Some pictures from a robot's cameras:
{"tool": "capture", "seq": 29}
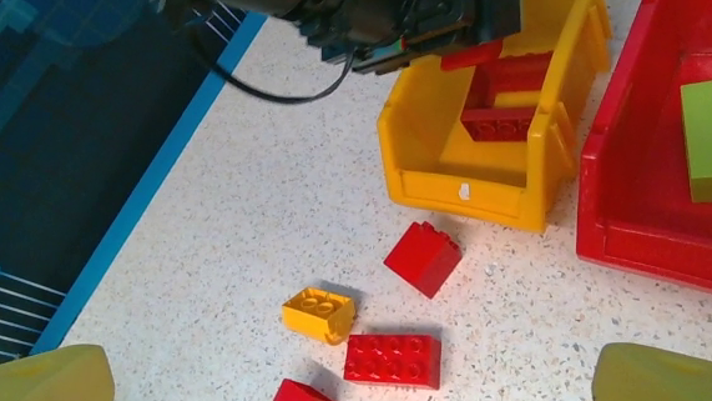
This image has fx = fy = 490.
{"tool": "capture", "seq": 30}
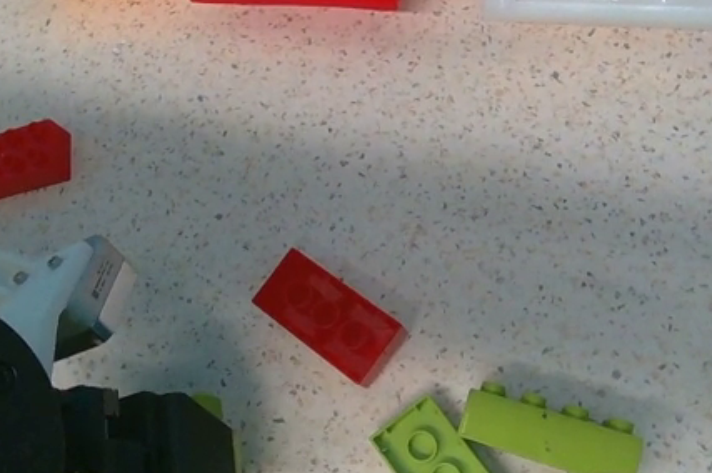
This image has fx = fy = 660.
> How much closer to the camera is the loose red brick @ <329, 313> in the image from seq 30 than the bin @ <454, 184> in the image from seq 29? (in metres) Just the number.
0.046
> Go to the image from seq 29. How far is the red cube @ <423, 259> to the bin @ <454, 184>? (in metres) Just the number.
0.055
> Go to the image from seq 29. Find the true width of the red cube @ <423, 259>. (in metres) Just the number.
0.043
